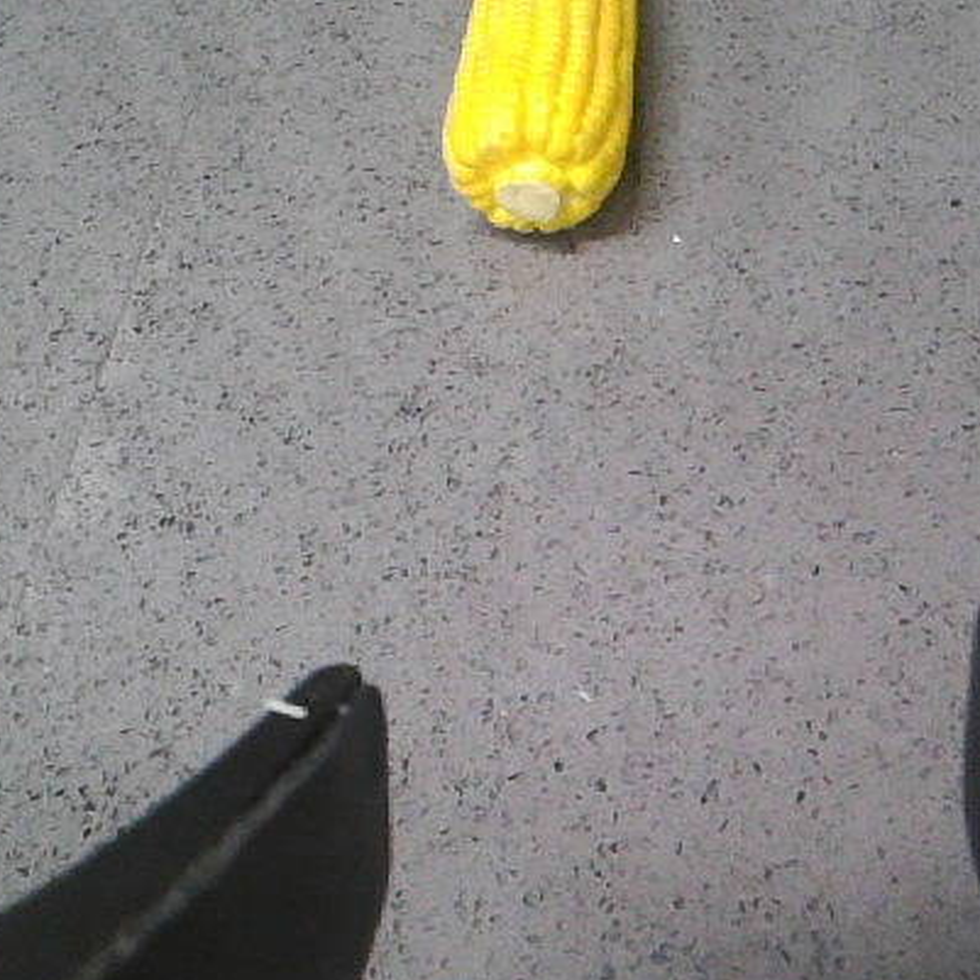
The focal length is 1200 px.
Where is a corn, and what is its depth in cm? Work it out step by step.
Location: (541, 42)
Opposite edges: (469, 25), (636, 59)
Apparent size = √((636 - 469)² + (59 - 25)²) = 170 px
Real size ≈ 4.9 cm
Depth = focal length × real size / apparent size = 1200 × 4.9 / 170 = 34.6 cm
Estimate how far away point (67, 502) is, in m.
0.302
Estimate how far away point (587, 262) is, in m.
0.348
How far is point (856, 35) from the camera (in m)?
0.407
